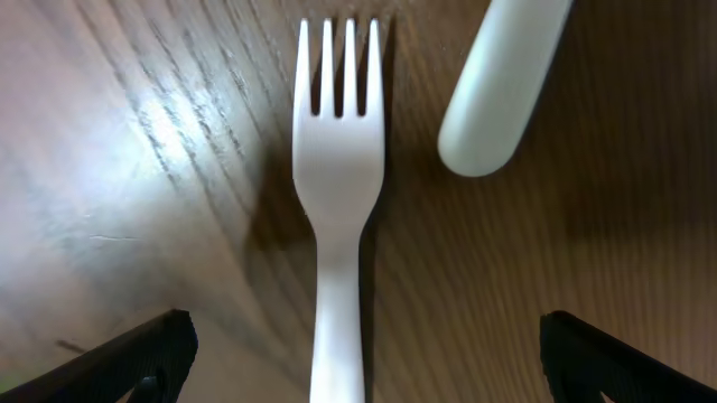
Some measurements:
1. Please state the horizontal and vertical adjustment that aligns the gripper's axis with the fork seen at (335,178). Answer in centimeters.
left by 0.7 centimeters; up by 3.2 centimeters
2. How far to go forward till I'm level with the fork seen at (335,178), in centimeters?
2.8 centimeters
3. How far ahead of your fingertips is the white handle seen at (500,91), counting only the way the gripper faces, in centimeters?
3.2 centimeters
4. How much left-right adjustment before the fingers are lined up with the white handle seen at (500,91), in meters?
right by 0.039 meters
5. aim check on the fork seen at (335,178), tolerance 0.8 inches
no
